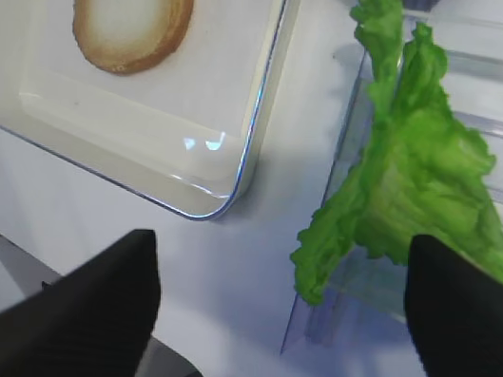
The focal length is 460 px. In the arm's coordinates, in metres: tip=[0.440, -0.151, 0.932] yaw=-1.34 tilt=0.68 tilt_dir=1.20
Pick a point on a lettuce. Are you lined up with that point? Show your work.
Lettuce: pixel (415, 184)
Going straight down, the gripper lands at: (389, 223)
Offset right in the picture ≈ 0.018 m
Offset up in the picture ≈ 0.017 m
Picture right, in the arm's axes = (cos(yaw), sin(yaw)) = (cos(-1.34), sin(-1.34)) = (0.229, -0.973)
Picture up, in the arm's axes = (-sin(yaw), cos(yaw)) = (0.973, 0.229)
Move = offset right * picture right + offset up * picture up = 0.018 * (0.229, -0.973) + 0.017 * (0.973, 0.229) = (0.021, -0.014) m
New position = tip + move = (0.440, -0.151) + (0.021, -0.014) = (0.461, -0.165) m
Distance to move = sqrt(0.021^2 + (-0.014)^2) = 0.025 m
Lined up (within 0.02 m)? 0.025 >= 0.02, so no
